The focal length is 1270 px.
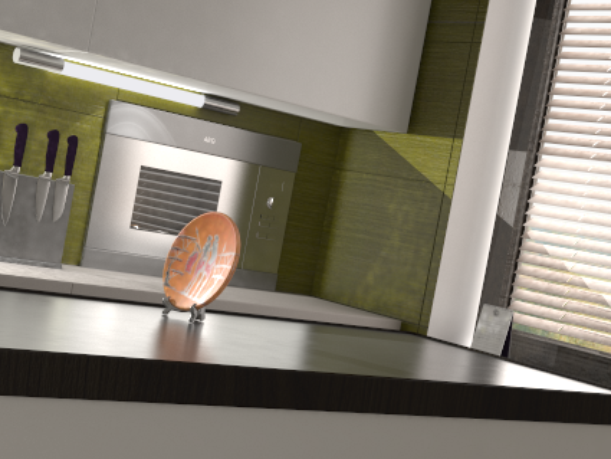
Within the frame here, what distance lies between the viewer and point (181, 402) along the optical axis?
65.0 inches

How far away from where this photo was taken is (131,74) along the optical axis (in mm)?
3575

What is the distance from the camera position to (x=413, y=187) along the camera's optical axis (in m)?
3.77

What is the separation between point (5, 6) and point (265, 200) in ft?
3.75

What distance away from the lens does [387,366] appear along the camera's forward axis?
2.06 m

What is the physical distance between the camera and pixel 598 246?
3.44 metres

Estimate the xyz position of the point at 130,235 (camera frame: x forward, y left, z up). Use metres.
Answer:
(3.65, 0.49, -0.02)

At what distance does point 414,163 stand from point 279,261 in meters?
0.54

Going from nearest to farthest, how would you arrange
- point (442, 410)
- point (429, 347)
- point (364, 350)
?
1. point (442, 410)
2. point (364, 350)
3. point (429, 347)

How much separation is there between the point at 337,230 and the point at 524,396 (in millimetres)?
2008

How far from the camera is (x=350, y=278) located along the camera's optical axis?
12.9 feet

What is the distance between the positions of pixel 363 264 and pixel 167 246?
1.97 ft

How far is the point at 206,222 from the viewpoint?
2.27 m

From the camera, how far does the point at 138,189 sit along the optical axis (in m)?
3.65

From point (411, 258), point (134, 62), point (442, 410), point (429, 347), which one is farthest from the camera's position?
point (411, 258)

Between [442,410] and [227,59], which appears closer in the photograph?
[442,410]

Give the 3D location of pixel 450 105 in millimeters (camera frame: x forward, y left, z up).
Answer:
(3689, -422, 359)

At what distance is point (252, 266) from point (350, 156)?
0.47 m

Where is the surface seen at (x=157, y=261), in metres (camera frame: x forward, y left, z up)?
(3.71, 0.42, -0.09)

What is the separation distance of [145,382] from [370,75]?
2.20m

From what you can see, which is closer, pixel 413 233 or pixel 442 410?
pixel 442 410

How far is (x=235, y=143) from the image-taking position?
12.5ft

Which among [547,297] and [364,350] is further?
[547,297]
